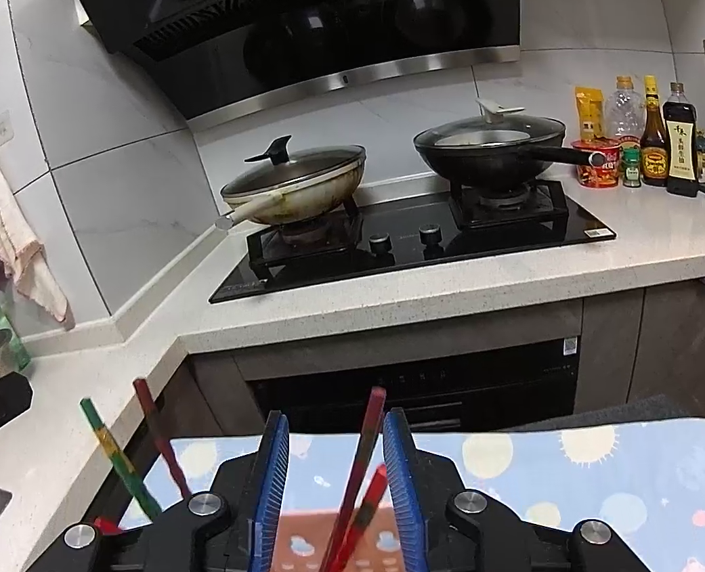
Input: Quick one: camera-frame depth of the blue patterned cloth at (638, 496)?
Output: 288 millimeters
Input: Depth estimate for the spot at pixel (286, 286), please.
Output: 740 millimeters
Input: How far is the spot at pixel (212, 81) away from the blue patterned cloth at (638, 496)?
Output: 1135 millimeters
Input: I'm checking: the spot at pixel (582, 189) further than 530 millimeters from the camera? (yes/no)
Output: yes
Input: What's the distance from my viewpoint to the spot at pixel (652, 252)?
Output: 556 millimeters
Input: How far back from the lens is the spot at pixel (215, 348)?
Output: 680 millimeters
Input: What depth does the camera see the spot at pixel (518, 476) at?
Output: 353 millimeters
